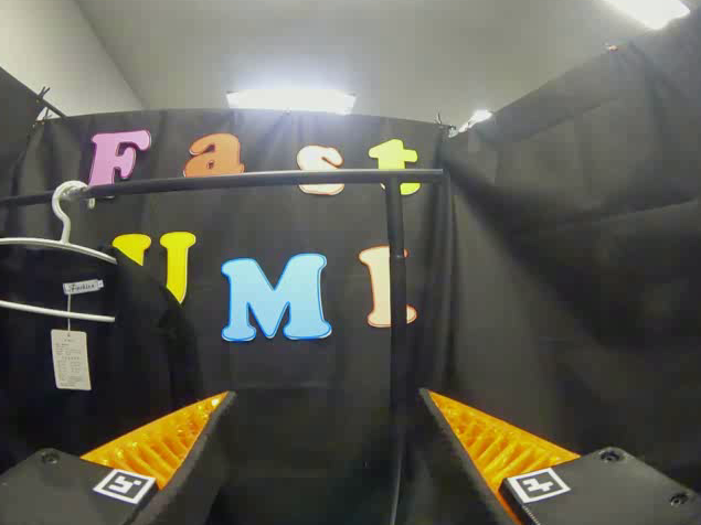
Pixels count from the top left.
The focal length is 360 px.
Q: If I'm looking through this camera, how far away is the surface at x=205, y=196 (m)?
A: 1.135
Q: Tell me the distance between the camera and the surface at x=278, y=141. I need it in m.
A: 1.262
Q: Looking at this photo, is the surface at x=147, y=120 farther from the camera than the surface at x=280, y=400? True or false?
A: True
Q: Using depth, how far is the surface at x=280, y=400 from the surface at x=393, y=204 (m)?
A: 0.860
Q: What's the range from the camera to the surface at x=67, y=189 (m)?
A: 0.344
Q: Estimate depth: the surface at x=172, y=234. I need it in m.
A: 1.073
Q: Let me know the depth of the surface at x=393, y=204. I need it in m.
A: 0.390
